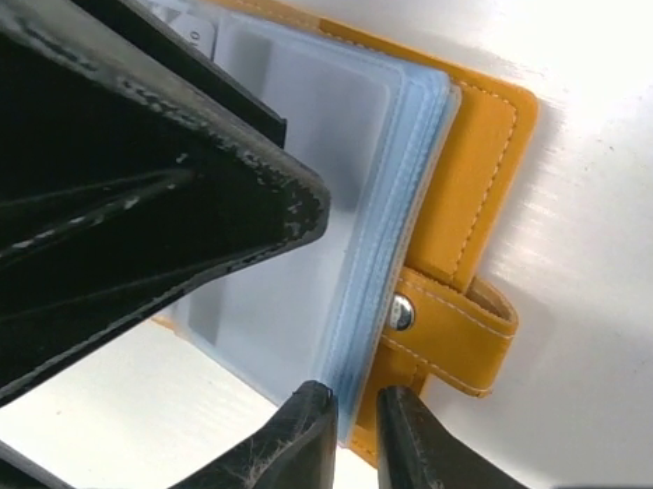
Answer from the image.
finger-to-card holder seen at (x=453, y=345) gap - 2.7cm.
